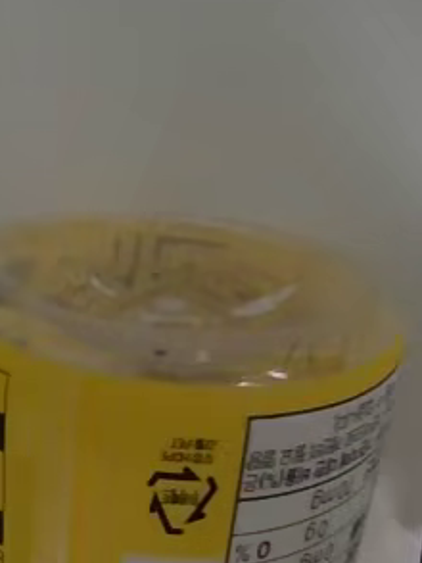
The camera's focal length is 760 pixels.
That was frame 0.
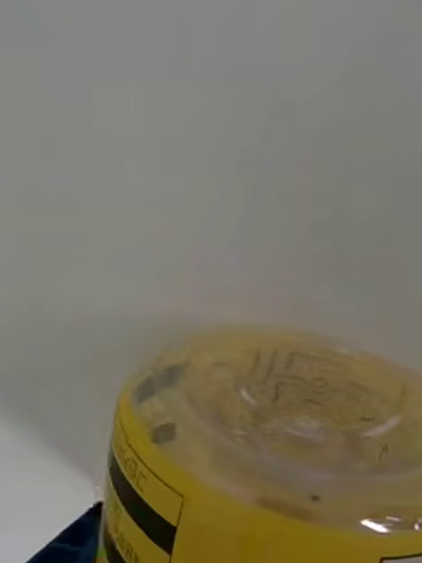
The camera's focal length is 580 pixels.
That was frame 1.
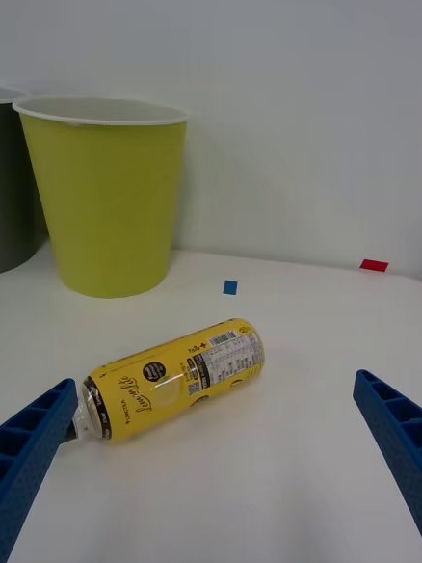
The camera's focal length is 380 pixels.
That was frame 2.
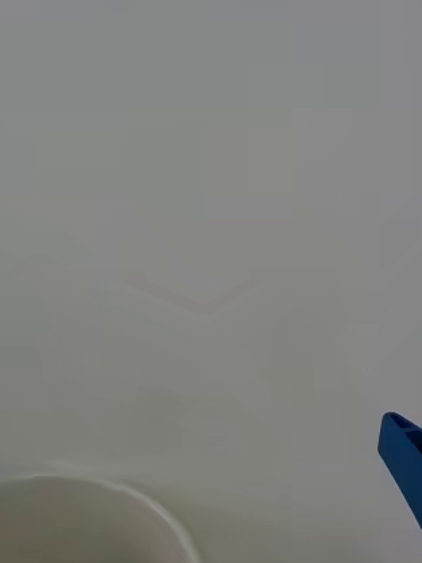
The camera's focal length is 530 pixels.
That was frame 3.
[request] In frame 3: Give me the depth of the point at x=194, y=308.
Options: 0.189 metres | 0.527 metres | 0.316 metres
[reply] 0.316 metres
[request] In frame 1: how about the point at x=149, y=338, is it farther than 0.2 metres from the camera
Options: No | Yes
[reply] No
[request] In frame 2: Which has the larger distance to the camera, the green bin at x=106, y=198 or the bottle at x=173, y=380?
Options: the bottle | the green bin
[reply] the green bin
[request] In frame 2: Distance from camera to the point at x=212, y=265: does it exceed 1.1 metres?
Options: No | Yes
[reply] No
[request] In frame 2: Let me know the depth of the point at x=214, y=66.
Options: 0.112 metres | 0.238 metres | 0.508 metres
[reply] 0.508 metres
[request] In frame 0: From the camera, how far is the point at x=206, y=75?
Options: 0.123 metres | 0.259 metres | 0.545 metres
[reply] 0.123 metres
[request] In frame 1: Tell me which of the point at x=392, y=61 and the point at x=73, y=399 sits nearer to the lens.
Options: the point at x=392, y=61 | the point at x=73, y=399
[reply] the point at x=392, y=61
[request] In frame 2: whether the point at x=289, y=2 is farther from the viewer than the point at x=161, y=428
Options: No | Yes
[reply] Yes
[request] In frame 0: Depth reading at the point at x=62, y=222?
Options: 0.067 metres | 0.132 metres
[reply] 0.132 metres
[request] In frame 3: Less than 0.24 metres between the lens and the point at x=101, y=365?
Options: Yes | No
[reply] No
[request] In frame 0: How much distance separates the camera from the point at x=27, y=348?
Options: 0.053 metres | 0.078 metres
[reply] 0.078 metres
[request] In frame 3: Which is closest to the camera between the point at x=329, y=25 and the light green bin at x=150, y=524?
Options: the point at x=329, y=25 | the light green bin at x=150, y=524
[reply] the point at x=329, y=25
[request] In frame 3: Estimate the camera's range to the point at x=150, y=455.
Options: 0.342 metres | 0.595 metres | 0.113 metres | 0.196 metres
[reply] 0.342 metres
